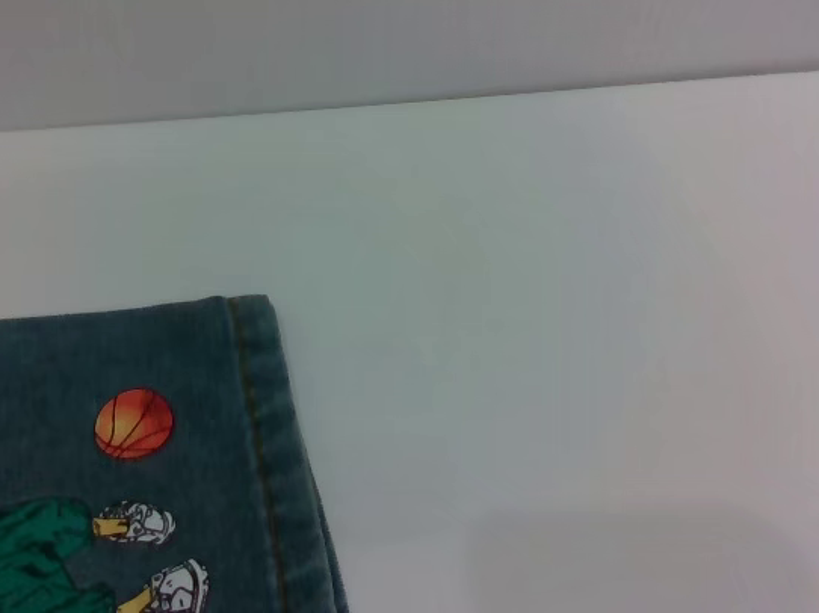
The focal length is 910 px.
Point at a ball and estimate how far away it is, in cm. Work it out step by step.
Location: (135, 423)
Edges: (97, 443), (170, 406)
Apparent span = √((170 − 97)² + (443 − 406)²) = 82 px
Actual span ≈ 2.8 cm
Distance from the camera = focal length × actual span ÷ apparent span = 910 × 2.8 ÷ 82 = 31.1 cm
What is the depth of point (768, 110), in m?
0.441
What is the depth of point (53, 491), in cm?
31.1
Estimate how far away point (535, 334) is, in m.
0.354
